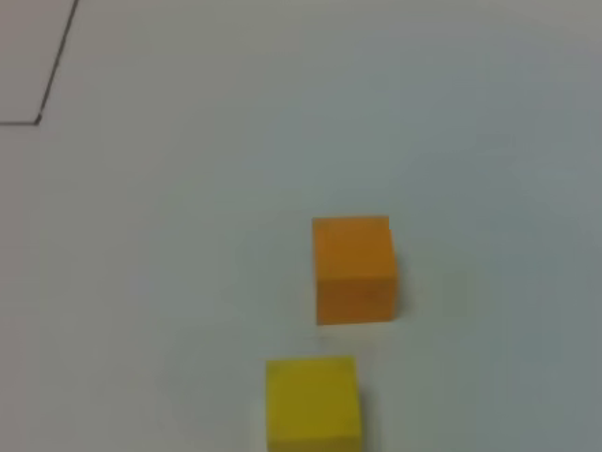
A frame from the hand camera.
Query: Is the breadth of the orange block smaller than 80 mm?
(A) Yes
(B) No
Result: (A)
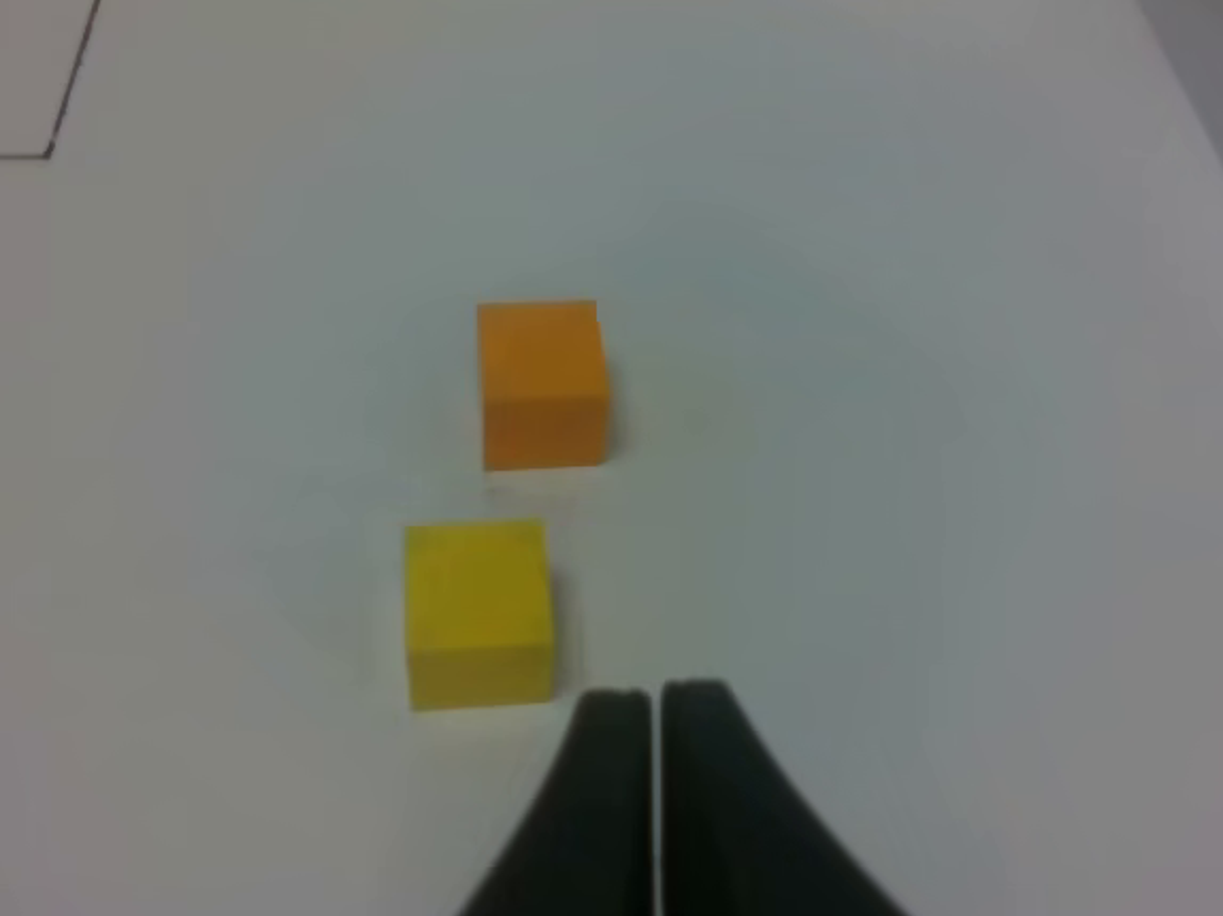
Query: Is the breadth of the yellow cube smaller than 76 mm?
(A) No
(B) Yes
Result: (B)
